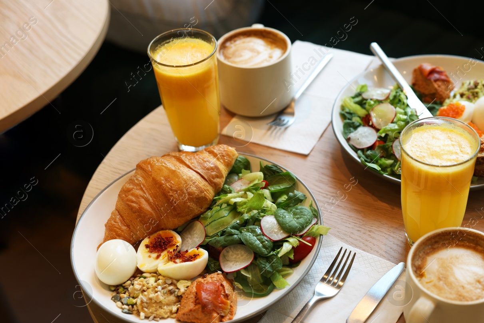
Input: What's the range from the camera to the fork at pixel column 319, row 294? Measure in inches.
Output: Estimated at 25.9 in.
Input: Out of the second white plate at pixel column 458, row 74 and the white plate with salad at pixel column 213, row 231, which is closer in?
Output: the white plate with salad
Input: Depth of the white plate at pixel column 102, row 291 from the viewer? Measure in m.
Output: Roughly 0.646 m from the viewpoint.
